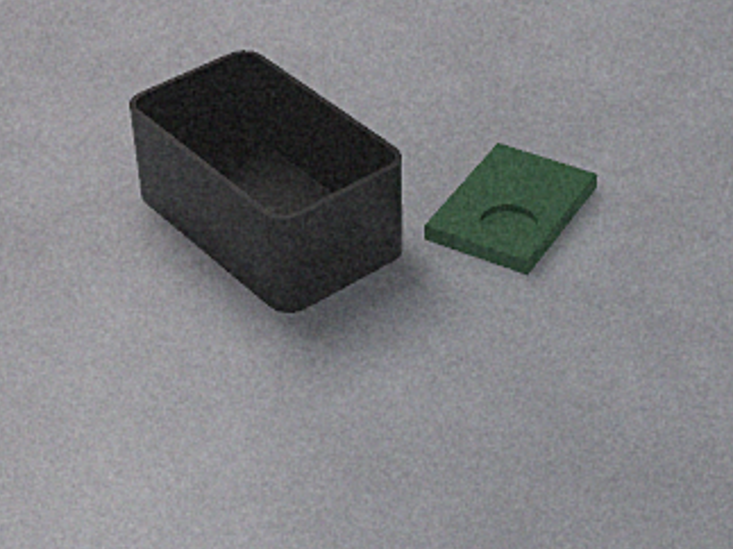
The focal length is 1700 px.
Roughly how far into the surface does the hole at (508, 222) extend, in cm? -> 0.4
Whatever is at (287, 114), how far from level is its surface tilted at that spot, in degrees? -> 90
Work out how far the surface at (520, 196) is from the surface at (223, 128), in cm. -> 14.2
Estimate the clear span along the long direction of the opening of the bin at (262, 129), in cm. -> 11.0
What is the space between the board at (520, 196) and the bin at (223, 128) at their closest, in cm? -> 1.0
